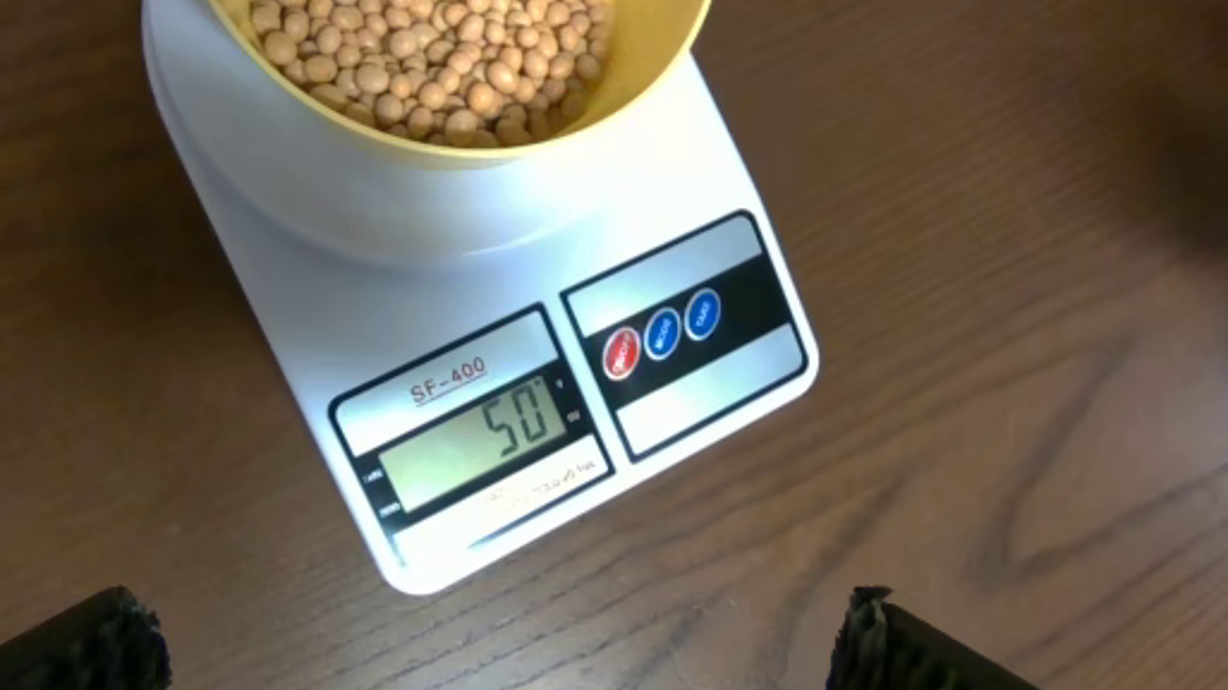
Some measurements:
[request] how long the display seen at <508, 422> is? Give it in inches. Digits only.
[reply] 2.0
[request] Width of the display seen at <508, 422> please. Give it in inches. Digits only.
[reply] 0.7
